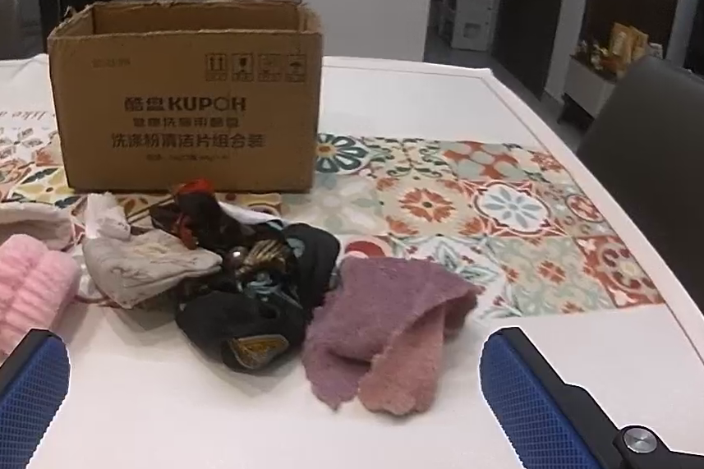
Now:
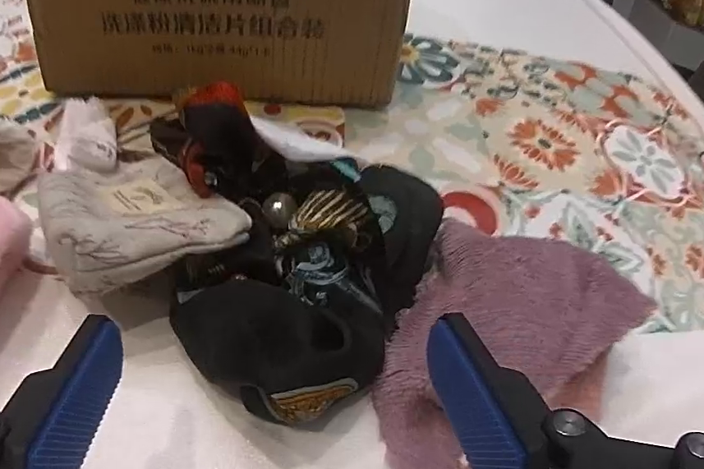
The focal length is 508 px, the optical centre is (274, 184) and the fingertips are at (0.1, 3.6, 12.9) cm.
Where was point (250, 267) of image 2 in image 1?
[222, 286]
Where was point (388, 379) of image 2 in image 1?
[308, 343]
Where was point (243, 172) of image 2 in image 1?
[215, 233]
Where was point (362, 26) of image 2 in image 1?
[287, 138]
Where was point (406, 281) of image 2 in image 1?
[316, 288]
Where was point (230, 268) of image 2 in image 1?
[210, 287]
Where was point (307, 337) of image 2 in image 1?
[256, 314]
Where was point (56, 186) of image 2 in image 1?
[97, 245]
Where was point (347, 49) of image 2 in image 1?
[278, 153]
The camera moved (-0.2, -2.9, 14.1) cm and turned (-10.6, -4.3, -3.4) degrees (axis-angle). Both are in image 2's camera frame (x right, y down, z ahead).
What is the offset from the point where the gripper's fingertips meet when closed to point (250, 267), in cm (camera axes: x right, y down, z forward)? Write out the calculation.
In image 1: (222, 286)
Lens distortion: small
Corrected for the turn = (222, 286) rotated by (10.6, 4.3, 3.4) degrees = (258, 188)
Parallax in y = 188 - 267 = -79 px
Pixels from centre = 188 - 184 = 4 px
Depth = (focal length × move down - pixels from centre × move ahead) / parallax = (508 × (-2.9) - 4 × 14.1) / (-79) = (-1473.2 - 56.4) / (-79) = -1529.6 / (-79) = 19.4 cm
Right of the camera = (x - centre x) × depth / focal length = (250 - 274) × 19.4 / 508 = -0.9 cm
Down from the camera = (y - centre y) × depth / focal length = (267 - 184) × 19.4 / 508 = 3.2 cm
From the fingertips = (right, down, depth) - fingertips = (-0.9, 3.2, 19.4) - (0.1, 3.6, 12.9) = (-1.0, -0.4, 6.5) cm
Between the fingers? no
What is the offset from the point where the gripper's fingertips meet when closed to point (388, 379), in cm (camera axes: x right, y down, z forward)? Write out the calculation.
In image 1: (308, 343)
Lens distortion: significant, but it mostly cancels in the depth
Corrected for the turn = (308, 343) rotated by (10.6, 4.3, 3.4) degrees = (338, 248)
Parallax in y = 248 - 379 = -131 px
Pixels from centre = 248 - 184 = 64 px
Depth = (focal length × move down - pixels from centre × move ahead) / parallax = (508 × (-2.9) - 64 × 14.1) / (-131) = (-1473.2 - 902.4) / (-131) = -2375.6 / (-131) = 18.1 cm
Right of the camera ≈ 4.4 cm
Down from the camera ≈ 7.5 cm
From the fingertips = (right, down, depth) - fingertips = (4.4, 7.5, 18.1) - (0.1, 3.6, 12.9) = (4.3, 3.9, 5.2) cm
Between the fingers? no
